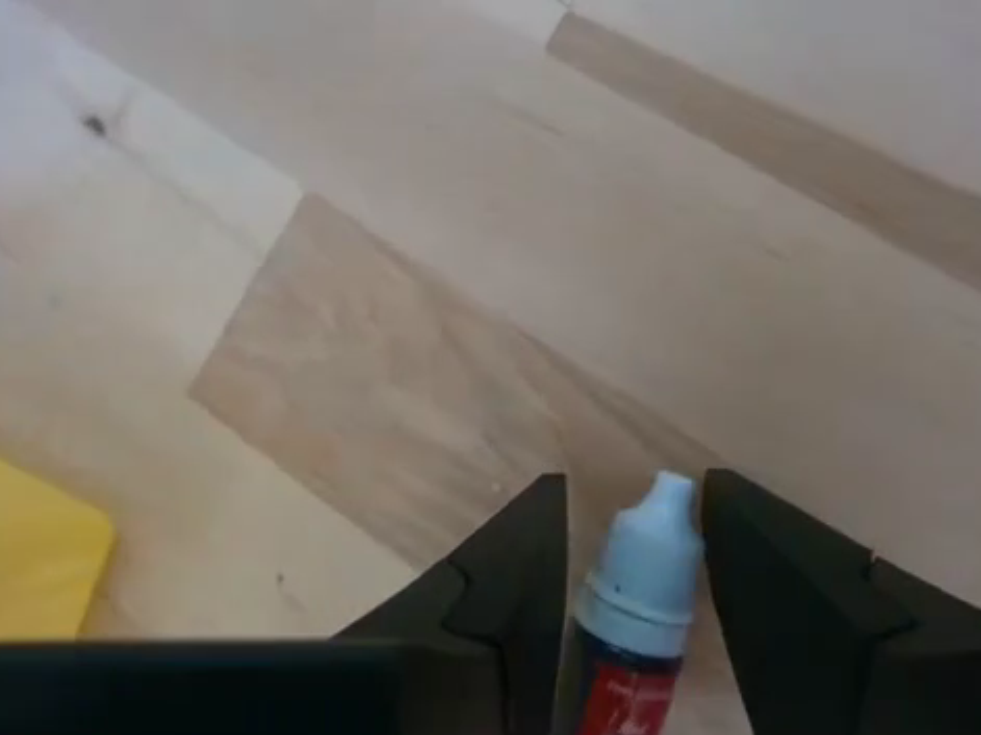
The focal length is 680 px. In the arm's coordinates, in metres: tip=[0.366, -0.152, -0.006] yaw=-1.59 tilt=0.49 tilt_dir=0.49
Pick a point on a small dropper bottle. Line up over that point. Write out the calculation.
Small dropper bottle: pixel (642, 594)
Where the gripper would land: (641, 498)
Error right in the image ≈ 0.002 m
Error up in the image ≈ -0.013 m
Image right, in the arm's axes = (cos(yaw), sin(yaw)) = (cos(-1.59), sin(-1.59)) = (-0.019, -1.000)
Image up, in the arm's axes = (-sin(yaw), cos(yaw)) = (1.000, -0.019)
Move = error right × image right + error up × image up = 0.002 × (-0.019, -1.000) + (-0.013) × (1.000, -0.019) = (-0.013, -0.002) m
Target = tip + move = (0.366, -0.152) + (-0.013, -0.002) = (0.353, -0.154) m
Distance to move = √((-0.013)² + (-0.002)²) = 0.013 m
Lined up to begin with (within 0.02 m)? 0.013 < 0.02, so yes
